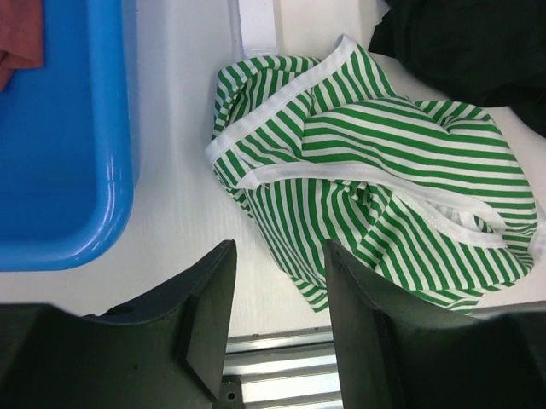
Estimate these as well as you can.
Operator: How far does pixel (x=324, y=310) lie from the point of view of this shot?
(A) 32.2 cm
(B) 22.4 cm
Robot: (A)
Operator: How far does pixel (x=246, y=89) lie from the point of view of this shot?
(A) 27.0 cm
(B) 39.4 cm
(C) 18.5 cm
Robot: (A)
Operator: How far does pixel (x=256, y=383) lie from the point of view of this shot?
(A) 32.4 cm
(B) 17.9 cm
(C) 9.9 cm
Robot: (A)
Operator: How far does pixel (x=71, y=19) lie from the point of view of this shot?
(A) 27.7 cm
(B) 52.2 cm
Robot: (A)
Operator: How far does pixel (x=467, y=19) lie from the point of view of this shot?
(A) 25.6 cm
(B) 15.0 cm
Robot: (A)
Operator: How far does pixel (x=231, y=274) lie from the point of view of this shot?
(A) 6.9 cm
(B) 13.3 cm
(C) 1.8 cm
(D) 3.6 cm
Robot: (B)
